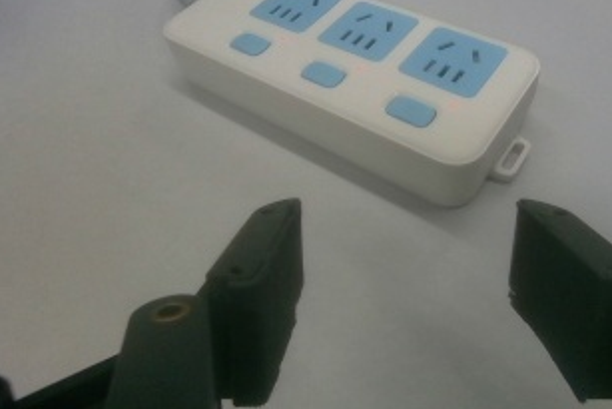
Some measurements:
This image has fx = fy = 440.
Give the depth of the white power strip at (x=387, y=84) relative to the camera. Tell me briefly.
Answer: 171 millimeters, roughly.
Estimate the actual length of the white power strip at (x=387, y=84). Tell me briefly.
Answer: It comes to about 176 millimeters.
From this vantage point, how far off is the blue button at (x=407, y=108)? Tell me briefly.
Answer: About 163 millimeters from the camera.
